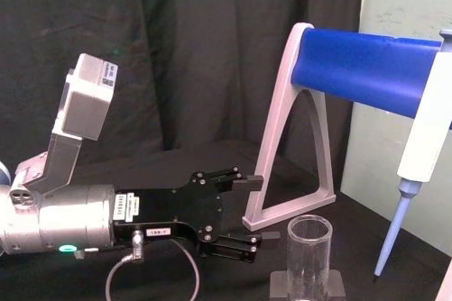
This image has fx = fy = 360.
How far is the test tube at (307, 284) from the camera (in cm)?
13.8
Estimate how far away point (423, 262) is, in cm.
46.9
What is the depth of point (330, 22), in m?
0.823
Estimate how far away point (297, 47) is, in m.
0.442
